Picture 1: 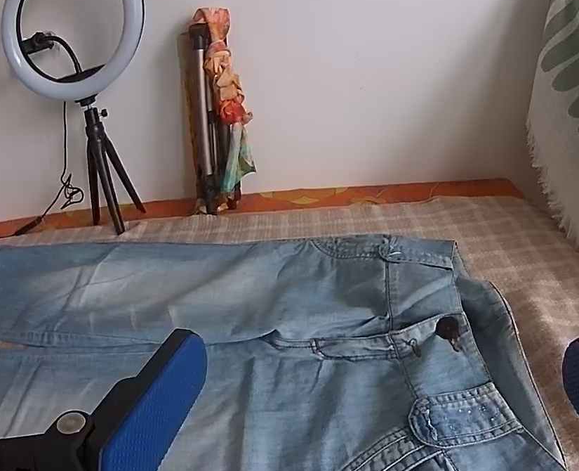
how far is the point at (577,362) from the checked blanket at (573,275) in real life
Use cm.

Going straight from the checked blanket at (573,275) to the point at (577,362) covers 47.3 centimeters.

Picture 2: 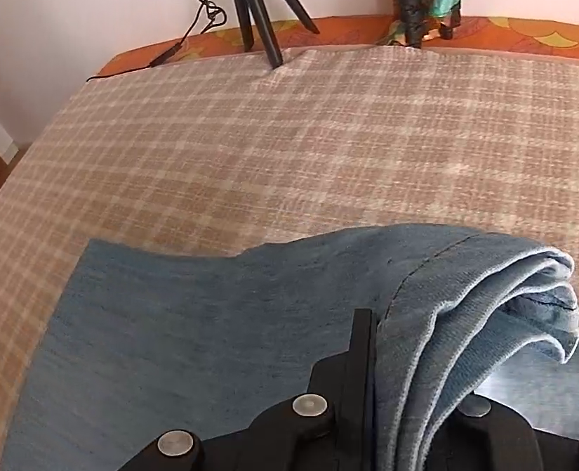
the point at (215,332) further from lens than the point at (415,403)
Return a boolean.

True

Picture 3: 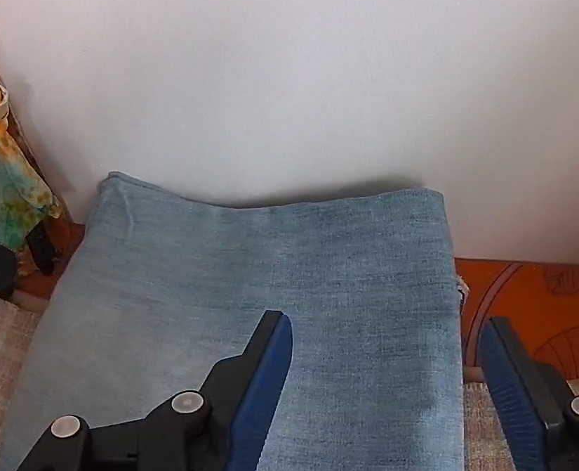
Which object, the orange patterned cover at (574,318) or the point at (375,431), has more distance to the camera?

Comparing the point at (375,431) and the orange patterned cover at (574,318), the more distant object is the orange patterned cover at (574,318).

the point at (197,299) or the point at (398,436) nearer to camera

Of the point at (197,299) and the point at (398,436), nearest the camera position is the point at (398,436).

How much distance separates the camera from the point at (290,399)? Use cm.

The point at (290,399) sits 18.8 centimeters from the camera.

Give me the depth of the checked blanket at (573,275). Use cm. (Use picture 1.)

Looking through the camera, the checked blanket at (573,275) is about 46.6 centimeters away.

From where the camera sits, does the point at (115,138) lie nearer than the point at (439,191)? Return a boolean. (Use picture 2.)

False

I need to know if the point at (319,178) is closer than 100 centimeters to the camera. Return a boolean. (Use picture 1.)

True

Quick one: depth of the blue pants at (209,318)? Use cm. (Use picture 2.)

The range from the camera to the blue pants at (209,318) is 29.5 centimeters.

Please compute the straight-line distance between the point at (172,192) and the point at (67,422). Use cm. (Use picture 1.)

The point at (172,192) and the point at (67,422) sit about 72.8 centimeters from each other.

